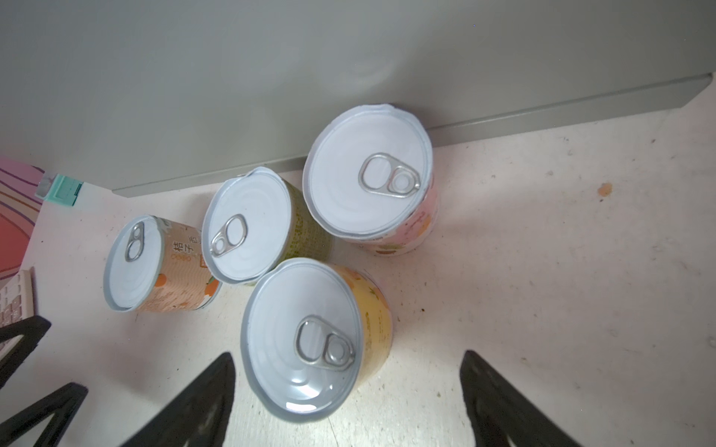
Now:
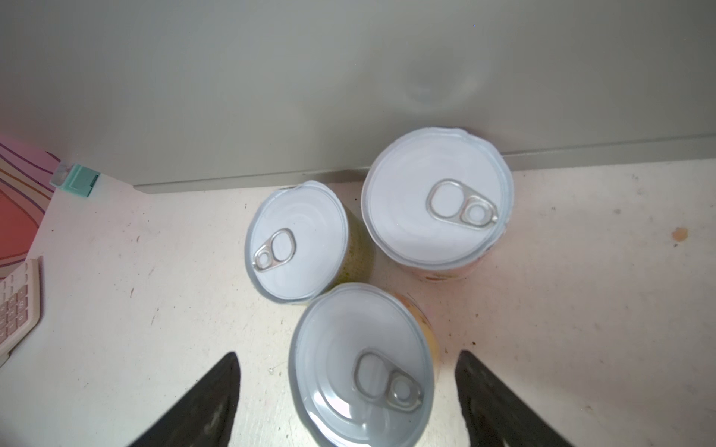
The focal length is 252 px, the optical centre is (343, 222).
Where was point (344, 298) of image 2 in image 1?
[287, 273]
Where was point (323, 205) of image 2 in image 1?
[271, 188]
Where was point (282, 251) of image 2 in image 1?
[235, 236]
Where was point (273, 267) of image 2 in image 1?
[228, 251]
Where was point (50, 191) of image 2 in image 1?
[38, 203]
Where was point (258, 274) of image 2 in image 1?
[215, 259]
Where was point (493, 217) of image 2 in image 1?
[416, 184]
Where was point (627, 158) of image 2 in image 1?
[556, 121]
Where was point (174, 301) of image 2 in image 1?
hidden
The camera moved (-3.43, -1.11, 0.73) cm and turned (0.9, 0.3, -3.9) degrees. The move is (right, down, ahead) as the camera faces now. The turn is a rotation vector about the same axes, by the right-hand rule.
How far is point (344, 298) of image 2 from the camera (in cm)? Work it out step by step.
Same point in image 1: (287, 273)
Lens distortion: small
Without the rotation = (287, 273) rotated by (-0.9, -0.3, 3.9) degrees = (282, 273)
Parallax in x = 282 - 344 = -62 px
Pixels from centre = 282 - 343 = -61 px
Depth = (focal length * move right - pixels from centre * move ahead) / parallax = (252 * (-3.43) - (-61) * 0.73) / (-62) = (-864.36 - (-44.53)) / (-62) = -819.83 / (-62) = 13.2 cm
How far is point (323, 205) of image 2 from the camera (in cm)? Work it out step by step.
Same point in image 1: (271, 188)
Lens distortion: small
Without the rotation = (271, 188) rotated by (-0.9, -0.3, 3.9) degrees = (272, 187)
Parallax in x = 272 - 323 = -51 px
Pixels from centre = 272 - 343 = -71 px
Depth = (focal length * move right - pixels from centre * move ahead) / parallax = (252 * (-3.43) - (-71) * 0.73) / (-51) = (-864.36 - (-51.83)) / (-51) = -812.53 / (-51) = 15.9 cm
